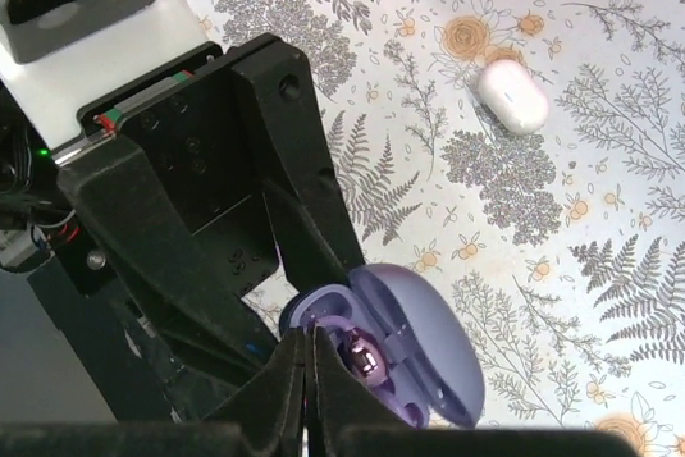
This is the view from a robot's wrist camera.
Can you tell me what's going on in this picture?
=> Black robotic grippers are over a table with a botanical-print cover, with an open purple earbud case between the jaws and a small closed white case lying nearby.
Can you estimate how long the closed white case at (512,96) is?
=> approximately 68 mm
depth from camera for the closed white case at (512,96)
=> approximately 412 mm
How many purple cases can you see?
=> There is one purple case.
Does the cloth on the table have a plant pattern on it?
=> Yes, it does.
